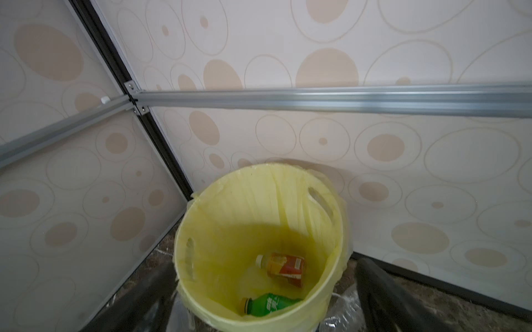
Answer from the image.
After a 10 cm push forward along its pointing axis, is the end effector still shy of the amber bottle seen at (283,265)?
Yes
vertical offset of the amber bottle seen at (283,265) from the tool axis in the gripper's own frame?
33.4 cm down
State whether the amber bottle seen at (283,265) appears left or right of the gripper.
Right
